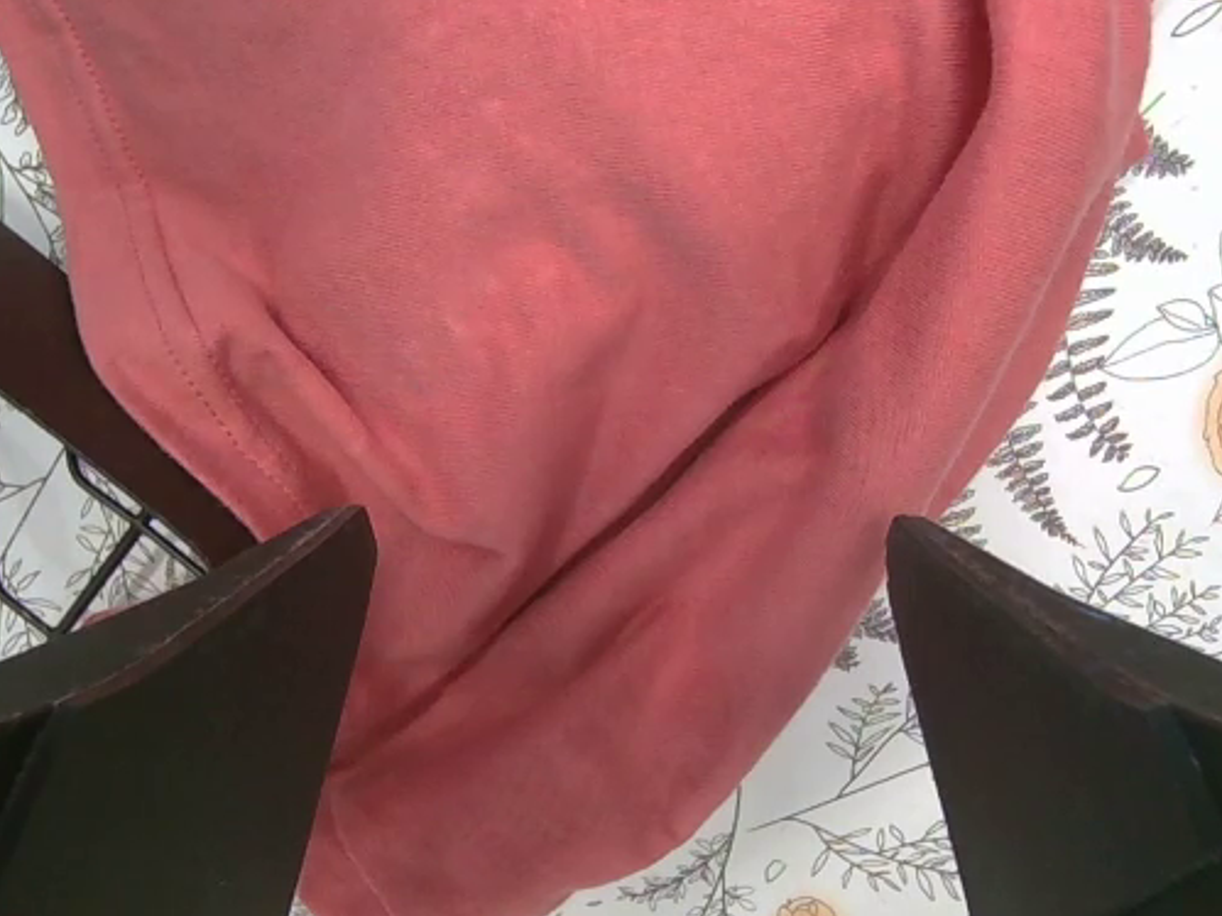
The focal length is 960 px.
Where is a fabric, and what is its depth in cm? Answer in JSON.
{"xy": [716, 138], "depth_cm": 15.4}
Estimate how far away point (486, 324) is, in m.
0.165
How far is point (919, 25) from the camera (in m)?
0.152
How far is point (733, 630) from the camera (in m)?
0.177
